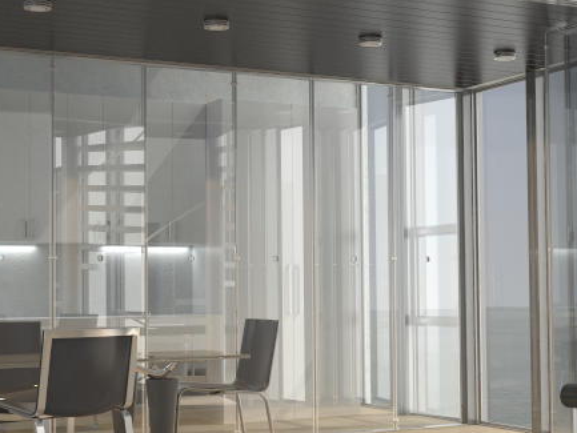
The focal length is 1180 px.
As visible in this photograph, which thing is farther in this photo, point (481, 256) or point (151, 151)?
point (481, 256)

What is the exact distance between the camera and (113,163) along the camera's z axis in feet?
26.8

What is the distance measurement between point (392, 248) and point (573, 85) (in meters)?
2.49

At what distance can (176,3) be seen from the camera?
261 inches

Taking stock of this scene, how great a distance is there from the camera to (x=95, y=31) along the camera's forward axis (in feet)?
24.0

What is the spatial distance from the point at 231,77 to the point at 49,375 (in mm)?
3503

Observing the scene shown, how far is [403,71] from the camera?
8699mm

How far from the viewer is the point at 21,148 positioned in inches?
309

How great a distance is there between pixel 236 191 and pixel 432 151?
5.79 feet

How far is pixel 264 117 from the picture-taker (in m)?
8.69

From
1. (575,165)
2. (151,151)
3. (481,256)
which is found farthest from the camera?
(481,256)

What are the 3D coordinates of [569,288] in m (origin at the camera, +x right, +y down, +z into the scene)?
(1.69, 0.43, 7.01)

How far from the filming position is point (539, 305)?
28.2ft

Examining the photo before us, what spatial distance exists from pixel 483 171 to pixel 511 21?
247 centimetres

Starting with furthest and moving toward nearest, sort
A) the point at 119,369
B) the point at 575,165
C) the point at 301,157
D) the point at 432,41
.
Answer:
the point at 301,157
the point at 432,41
the point at 575,165
the point at 119,369

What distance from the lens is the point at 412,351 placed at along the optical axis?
9.15 metres

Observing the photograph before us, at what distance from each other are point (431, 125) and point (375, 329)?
170 cm

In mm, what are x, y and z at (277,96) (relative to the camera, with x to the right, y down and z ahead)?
(-76, -885, 8760)

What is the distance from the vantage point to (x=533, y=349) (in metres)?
8.63

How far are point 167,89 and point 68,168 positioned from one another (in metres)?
0.93

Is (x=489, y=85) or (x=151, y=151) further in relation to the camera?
(x=489, y=85)

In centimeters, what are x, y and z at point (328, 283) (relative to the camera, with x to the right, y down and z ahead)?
(30, 50, 888)

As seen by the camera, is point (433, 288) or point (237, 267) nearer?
point (237, 267)
